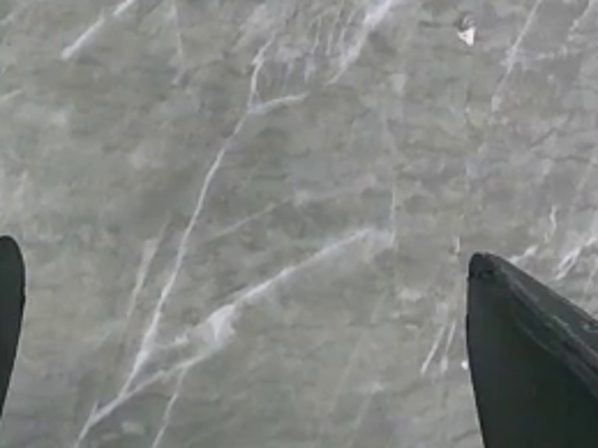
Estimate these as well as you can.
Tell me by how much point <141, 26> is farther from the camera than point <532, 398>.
approximately 26.9 centimetres
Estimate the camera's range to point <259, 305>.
approximately 39.7 centimetres
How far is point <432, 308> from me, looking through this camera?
approximately 42.7 centimetres
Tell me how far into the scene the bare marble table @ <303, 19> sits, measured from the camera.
approximately 41.2 centimetres
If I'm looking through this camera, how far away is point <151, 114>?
approximately 38.4 centimetres
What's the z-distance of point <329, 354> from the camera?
approximately 40.7 centimetres
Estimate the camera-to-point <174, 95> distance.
approximately 38.8 centimetres
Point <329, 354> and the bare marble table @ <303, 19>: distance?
approximately 15.2 centimetres
